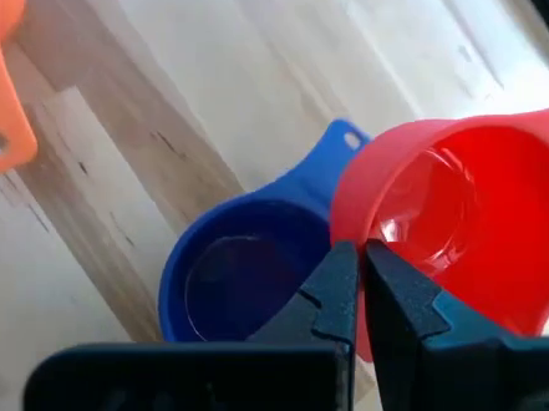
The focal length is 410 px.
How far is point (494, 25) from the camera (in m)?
0.340
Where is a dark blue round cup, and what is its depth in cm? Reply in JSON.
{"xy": [249, 250], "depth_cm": 22.3}
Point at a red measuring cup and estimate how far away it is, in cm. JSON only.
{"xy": [484, 193], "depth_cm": 14.6}
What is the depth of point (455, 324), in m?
0.063
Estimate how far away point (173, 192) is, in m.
0.217
